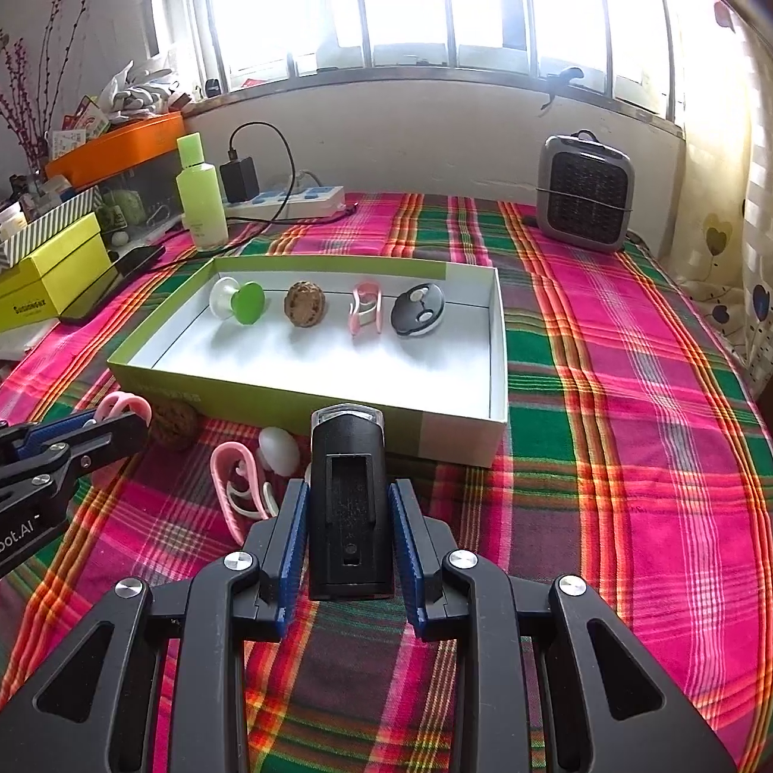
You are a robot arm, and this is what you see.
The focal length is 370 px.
### the white ball near (280,455) how wide
1.9 cm

### Depth estimate for the pink clip near (365,304), please.
25.4 cm

### Distance between the white ball near (280,455) and the pink clip near (365,304) please
13.5 cm

### Which is farther from the spot the photo was taken from, the white ball near (280,455) or the orange tray?
the orange tray

